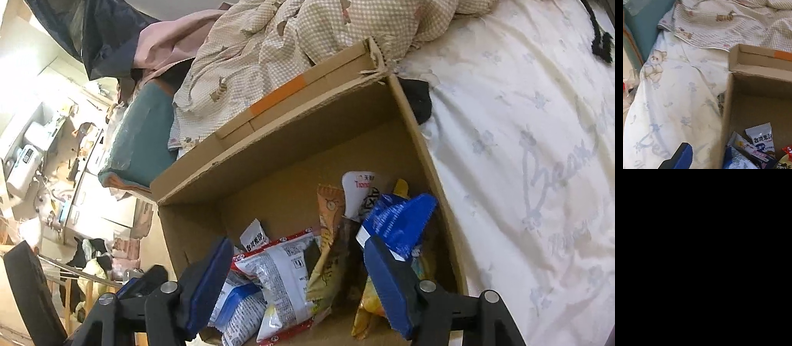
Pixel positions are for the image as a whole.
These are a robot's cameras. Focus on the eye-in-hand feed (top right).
Please tell me whether the point at (689, 9) or the point at (663, 101) is farther from the camera. the point at (689, 9)
Depth check: is the point at (760, 135) in front of the bedsheet seen at (673, 105) from the camera's point of view? yes
What's the distance to the point at (693, 71) from the camera position? 414 mm
What's the camera depth reading for the point at (784, 158)? 160 mm
